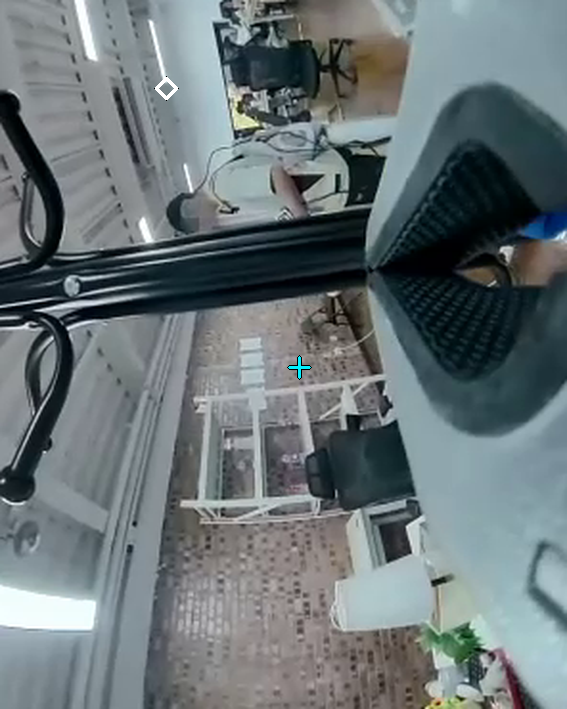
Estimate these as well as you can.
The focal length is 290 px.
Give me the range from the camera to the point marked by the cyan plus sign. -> Approx. 3.91 meters.
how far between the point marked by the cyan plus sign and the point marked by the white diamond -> Approx. 5.00 meters.
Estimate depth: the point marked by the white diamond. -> Approx. 3.15 meters.
